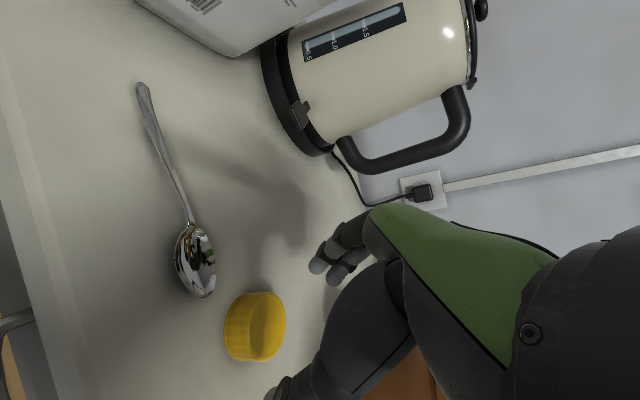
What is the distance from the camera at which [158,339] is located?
5.49 inches

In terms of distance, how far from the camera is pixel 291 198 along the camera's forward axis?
0.983ft

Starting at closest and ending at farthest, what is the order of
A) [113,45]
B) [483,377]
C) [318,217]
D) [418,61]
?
1. [483,377]
2. [113,45]
3. [418,61]
4. [318,217]

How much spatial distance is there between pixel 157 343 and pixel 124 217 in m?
0.071

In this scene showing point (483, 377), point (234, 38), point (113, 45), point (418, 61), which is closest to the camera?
point (483, 377)

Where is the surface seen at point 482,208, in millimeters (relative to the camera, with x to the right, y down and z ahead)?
(333, 17, 520)

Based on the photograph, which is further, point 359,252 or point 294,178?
point 294,178

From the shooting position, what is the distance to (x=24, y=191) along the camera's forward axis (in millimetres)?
109

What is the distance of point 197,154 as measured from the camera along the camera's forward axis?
18.8cm

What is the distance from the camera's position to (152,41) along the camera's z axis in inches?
6.82

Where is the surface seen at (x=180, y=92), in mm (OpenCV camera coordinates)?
(-102, -79, 186)

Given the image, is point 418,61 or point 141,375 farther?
point 418,61

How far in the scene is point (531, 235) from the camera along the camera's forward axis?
49.5cm

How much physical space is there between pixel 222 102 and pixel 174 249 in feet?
0.442

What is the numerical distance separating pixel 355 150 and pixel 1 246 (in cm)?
33.3

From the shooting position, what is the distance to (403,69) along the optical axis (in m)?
0.267

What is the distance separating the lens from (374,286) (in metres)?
0.085

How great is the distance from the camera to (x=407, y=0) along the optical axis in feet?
0.831

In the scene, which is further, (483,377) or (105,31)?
(105,31)

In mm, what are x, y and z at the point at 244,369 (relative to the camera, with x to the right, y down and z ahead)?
(-56, 126, 188)

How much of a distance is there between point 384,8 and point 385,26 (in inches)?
0.84

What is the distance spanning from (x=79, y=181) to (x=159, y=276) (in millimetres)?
63

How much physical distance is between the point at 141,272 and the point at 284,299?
139 millimetres
